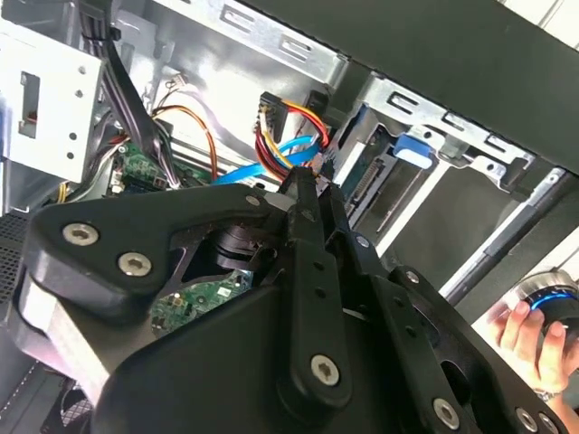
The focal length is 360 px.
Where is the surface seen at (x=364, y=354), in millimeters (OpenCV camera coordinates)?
(17, 31, 81)

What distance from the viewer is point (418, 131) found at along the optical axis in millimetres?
155

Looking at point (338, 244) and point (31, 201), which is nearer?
point (338, 244)

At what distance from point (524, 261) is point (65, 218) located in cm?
19.1

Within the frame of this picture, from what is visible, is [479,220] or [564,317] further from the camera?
[564,317]

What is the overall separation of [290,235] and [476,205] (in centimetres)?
16.0

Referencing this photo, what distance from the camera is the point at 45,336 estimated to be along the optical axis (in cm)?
7.0

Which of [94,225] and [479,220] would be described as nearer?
[94,225]

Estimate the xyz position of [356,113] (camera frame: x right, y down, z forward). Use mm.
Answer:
(39, -58, 203)

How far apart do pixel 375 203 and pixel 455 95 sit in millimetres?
66

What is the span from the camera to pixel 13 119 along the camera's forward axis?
152 millimetres

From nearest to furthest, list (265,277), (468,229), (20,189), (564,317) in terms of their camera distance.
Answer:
(265,277) → (20,189) → (468,229) → (564,317)

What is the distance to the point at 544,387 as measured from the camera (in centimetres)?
39.5

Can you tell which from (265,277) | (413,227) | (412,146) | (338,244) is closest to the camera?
(265,277)

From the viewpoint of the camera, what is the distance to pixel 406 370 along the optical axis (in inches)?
2.84

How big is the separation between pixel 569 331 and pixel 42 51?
50.2 centimetres

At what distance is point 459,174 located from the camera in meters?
0.248

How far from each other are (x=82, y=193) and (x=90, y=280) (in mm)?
311

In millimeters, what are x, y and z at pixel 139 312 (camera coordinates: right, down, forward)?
(-28, 18, 67)

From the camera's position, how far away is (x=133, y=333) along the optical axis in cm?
6.7

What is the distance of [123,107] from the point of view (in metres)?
0.184

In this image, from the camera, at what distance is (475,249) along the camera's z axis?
0.190 m

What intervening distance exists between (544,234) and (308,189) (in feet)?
0.379
